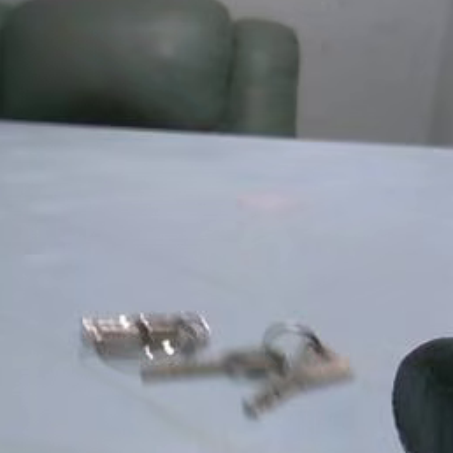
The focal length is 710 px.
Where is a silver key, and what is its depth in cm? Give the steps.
Position in the image: (255, 364)
Edges: (146, 365), (286, 362)
Span in pixels = sqrt((286 - 146)^2 + (365 - 362)^2) = 140 px
True span: about 5.2 cm
Distance = focal length * true span / span in pixels = 710 * 5.2 / 140 = 26.4 cm
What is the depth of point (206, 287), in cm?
34.4
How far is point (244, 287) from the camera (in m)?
0.346
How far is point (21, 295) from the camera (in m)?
0.329
